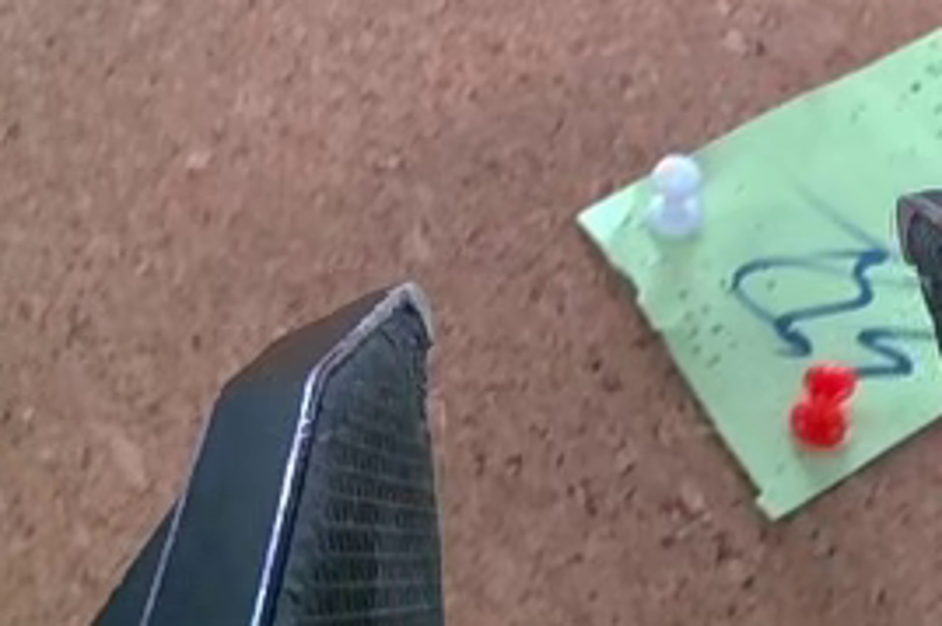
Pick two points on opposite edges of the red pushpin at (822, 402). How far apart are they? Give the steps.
Real size ~ 1.2 cm
Opposite edges: (815, 453), (828, 366)
Size in pixels = sqrt((828 - 815)**2 + (453 - 366)**2) = 88 px
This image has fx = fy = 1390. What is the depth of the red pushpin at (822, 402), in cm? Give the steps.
Distance = focal length * real size / size in pixels = 1390 * 1.2 / 88 = 19.0 cm
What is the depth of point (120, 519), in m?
0.178
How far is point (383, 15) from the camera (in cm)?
22.0
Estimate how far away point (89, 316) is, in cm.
19.2
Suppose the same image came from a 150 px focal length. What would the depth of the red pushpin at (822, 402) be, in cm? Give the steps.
Distance = focal length * real size / size in pixels = 150 * 1.2 / 88 = 2.0 cm
